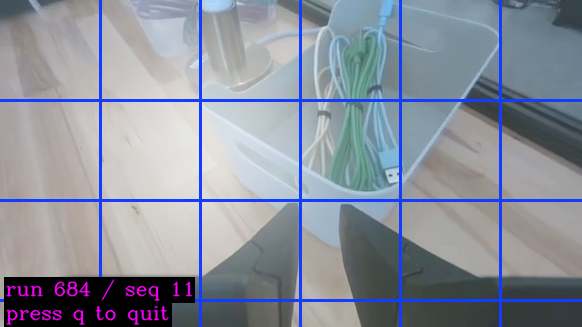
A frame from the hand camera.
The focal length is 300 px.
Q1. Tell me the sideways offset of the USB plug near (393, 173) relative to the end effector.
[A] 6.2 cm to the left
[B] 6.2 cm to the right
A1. [B] 6.2 cm to the right

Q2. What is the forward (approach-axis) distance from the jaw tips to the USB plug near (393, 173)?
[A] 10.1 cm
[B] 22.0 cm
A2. [A] 10.1 cm

